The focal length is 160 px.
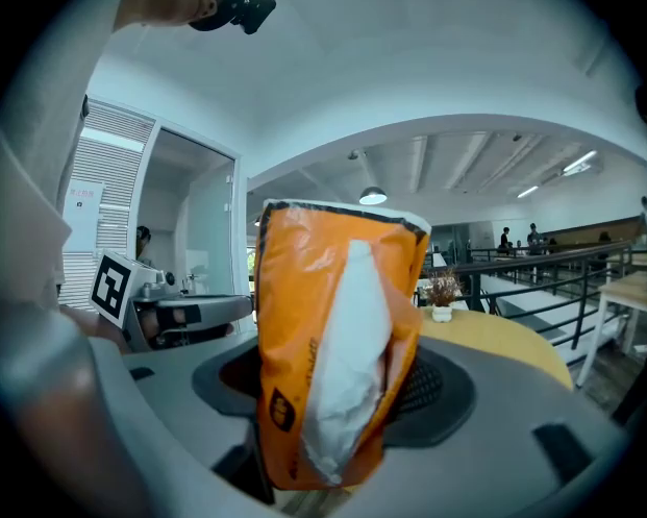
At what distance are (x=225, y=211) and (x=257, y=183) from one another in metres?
0.539

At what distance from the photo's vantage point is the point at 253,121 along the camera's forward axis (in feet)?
5.193

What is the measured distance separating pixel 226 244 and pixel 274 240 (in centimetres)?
165.2

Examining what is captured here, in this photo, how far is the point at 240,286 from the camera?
144.8 centimetres

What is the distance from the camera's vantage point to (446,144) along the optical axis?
254.3 centimetres

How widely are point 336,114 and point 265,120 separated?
3.613 feet

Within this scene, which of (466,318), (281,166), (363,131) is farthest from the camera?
(281,166)

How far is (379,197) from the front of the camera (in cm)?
252.0

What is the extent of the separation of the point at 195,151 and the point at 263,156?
71.8cm

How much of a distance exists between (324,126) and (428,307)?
164.8 cm

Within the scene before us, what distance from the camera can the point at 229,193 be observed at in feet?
4.699

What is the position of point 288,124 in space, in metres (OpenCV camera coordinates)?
(-0.397, -1.481, 1.396)

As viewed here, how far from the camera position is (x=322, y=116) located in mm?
1198

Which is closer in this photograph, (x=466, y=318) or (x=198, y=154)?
(x=466, y=318)

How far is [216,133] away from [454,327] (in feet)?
7.906

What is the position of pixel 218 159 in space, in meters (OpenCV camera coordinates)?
(-1.128, -1.051, 1.330)

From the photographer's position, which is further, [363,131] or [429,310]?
[363,131]

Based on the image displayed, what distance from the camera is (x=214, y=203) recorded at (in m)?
1.454

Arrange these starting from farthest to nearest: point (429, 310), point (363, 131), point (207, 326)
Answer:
point (363, 131) > point (429, 310) > point (207, 326)

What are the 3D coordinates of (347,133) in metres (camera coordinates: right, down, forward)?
(0.192, -1.021, 1.071)

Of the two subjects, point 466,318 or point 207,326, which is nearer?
point 207,326

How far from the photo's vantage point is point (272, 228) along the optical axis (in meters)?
0.070

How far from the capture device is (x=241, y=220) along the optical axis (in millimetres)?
1501
